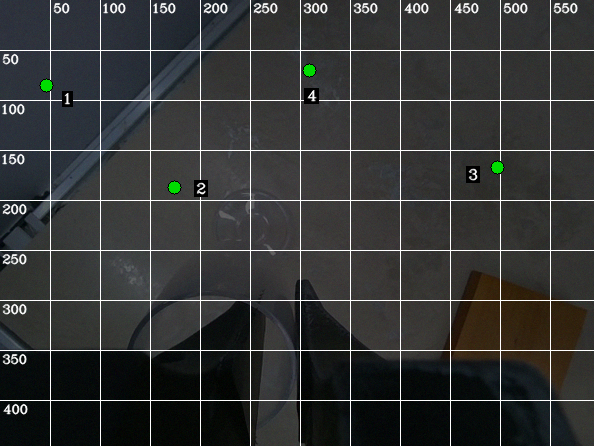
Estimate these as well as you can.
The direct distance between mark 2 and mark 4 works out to 175 mm.
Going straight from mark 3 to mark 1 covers 418 mm.
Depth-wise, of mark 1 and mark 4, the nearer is mark 1.
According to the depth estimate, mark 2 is 348 mm from the camera.
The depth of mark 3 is 369 mm.
